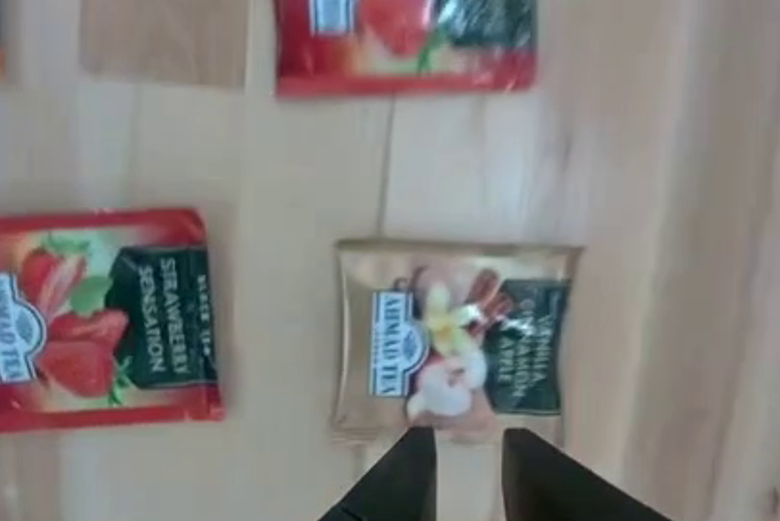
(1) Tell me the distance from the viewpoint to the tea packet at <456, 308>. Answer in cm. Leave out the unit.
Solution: 19.7
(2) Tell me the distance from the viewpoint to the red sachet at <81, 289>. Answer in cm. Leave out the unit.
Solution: 18.2
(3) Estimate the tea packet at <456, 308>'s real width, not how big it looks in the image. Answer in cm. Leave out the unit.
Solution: 6.9
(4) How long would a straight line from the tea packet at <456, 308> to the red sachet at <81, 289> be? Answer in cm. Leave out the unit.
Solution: 11.2
